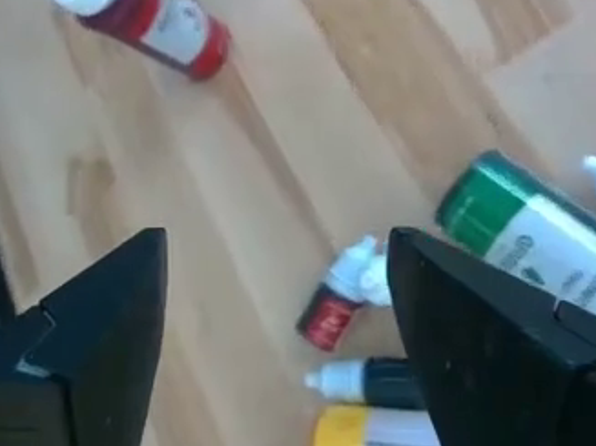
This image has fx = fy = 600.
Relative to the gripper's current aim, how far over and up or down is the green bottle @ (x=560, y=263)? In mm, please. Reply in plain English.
It needs 89 millimetres right and 37 millimetres down.
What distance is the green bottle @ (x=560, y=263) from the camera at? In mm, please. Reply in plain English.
The green bottle @ (x=560, y=263) sits about 181 millimetres away.
